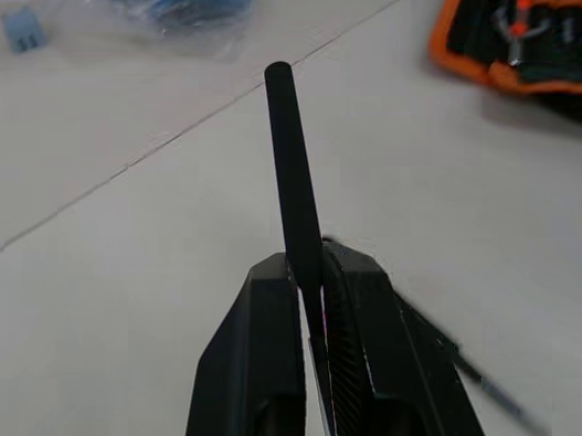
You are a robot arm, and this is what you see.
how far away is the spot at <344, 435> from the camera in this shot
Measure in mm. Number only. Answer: 72
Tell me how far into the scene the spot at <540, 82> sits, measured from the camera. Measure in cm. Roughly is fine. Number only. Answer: 23
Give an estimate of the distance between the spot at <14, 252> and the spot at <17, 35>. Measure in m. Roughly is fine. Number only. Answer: 0.20
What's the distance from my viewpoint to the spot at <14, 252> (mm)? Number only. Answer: 214
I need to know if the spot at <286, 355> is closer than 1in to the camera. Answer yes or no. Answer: no
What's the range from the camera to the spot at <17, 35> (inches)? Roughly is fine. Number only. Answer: 13
